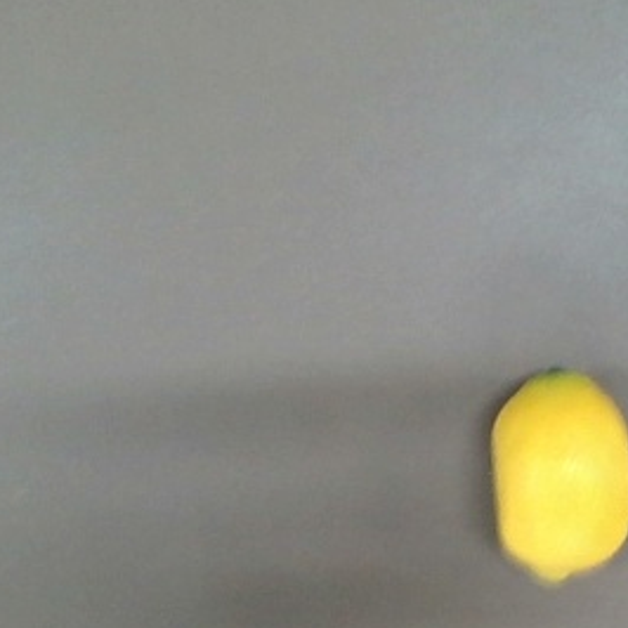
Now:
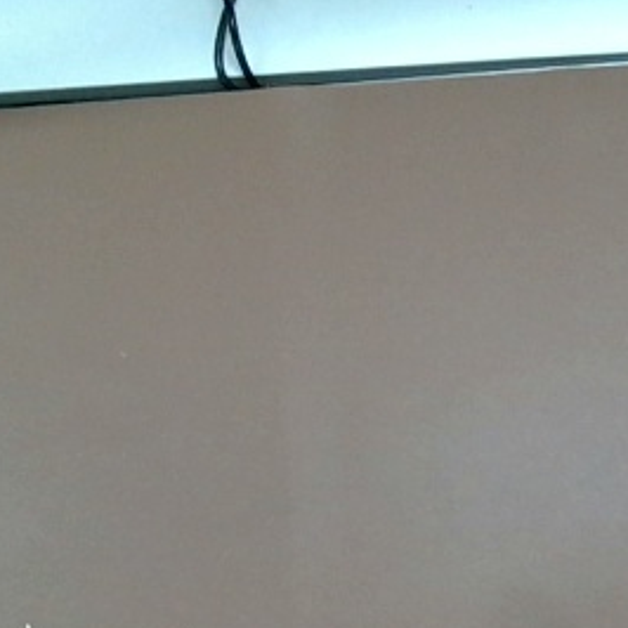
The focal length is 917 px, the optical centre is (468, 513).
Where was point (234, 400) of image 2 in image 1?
out of view
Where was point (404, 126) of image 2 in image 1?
out of view
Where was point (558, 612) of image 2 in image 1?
[580, 293]
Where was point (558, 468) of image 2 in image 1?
[592, 36]
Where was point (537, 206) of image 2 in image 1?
out of view
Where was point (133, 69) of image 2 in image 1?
out of view
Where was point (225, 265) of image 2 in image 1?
out of view
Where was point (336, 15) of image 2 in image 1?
out of view
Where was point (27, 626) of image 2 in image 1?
out of view
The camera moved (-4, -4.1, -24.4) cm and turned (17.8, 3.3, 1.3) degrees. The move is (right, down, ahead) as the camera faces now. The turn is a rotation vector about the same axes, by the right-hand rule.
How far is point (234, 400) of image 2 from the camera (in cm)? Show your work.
Match in image 1: out of view, so can't triangulate
Depth ~ 67.2 cm
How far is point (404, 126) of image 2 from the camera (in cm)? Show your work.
Match in image 1: out of view, so can't triangulate
Depth ~ 67.6 cm
